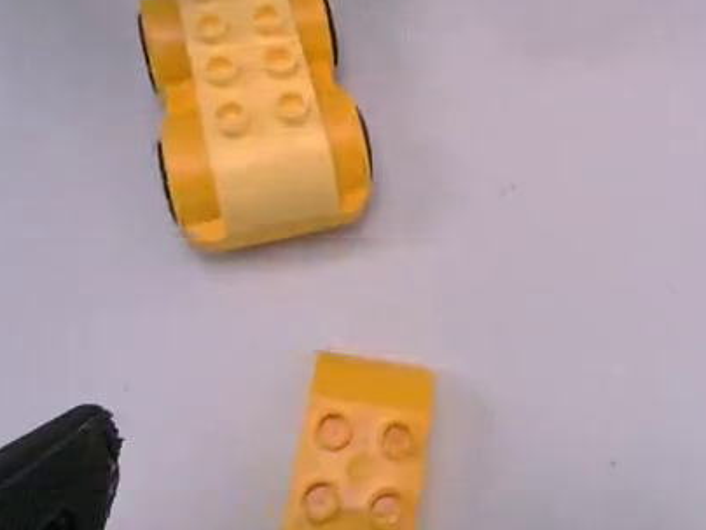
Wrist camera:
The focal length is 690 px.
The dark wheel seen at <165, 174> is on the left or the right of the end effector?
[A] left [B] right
A
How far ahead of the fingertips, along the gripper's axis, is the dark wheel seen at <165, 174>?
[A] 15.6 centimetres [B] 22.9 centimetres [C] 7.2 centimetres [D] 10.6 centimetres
D
